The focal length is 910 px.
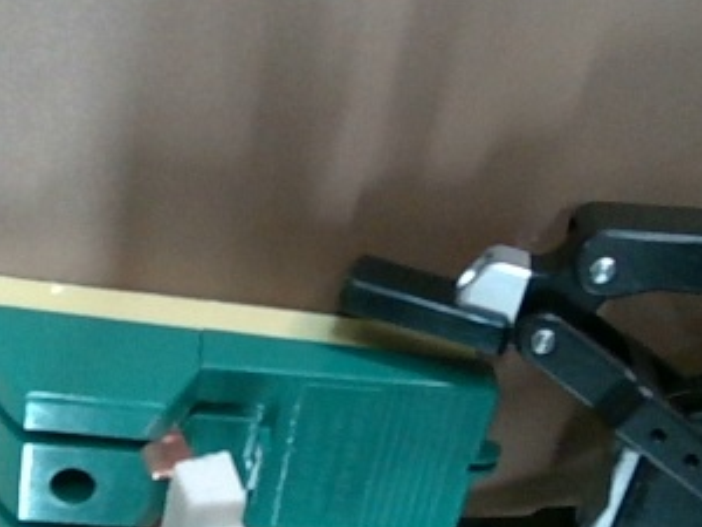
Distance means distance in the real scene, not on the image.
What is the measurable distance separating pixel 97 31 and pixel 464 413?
0.372 ft

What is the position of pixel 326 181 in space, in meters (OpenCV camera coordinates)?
(-0.006, -0.018, 0.208)

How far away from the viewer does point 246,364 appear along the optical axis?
189 mm

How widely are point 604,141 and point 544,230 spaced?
25mm

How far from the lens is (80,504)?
0.173m

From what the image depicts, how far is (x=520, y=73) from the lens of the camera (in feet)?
0.678

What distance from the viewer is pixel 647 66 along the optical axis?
21.1cm

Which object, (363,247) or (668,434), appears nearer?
(668,434)

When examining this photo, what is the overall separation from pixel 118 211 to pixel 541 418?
123 millimetres

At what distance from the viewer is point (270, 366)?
0.623 ft

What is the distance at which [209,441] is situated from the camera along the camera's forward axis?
0.621ft

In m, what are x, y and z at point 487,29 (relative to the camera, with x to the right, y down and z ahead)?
(0.029, -0.051, 0.202)

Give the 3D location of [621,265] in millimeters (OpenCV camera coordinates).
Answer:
(53, 1, 181)

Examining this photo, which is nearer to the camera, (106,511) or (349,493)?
(106,511)

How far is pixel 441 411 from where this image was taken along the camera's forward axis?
20.1cm

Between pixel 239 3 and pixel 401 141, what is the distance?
4.7cm

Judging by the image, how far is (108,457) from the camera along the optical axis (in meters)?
0.171

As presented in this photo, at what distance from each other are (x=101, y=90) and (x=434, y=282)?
0.082 m

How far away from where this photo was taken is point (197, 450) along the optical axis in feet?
0.621

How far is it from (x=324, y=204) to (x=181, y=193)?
0.107ft

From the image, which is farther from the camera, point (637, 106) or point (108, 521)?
point (637, 106)
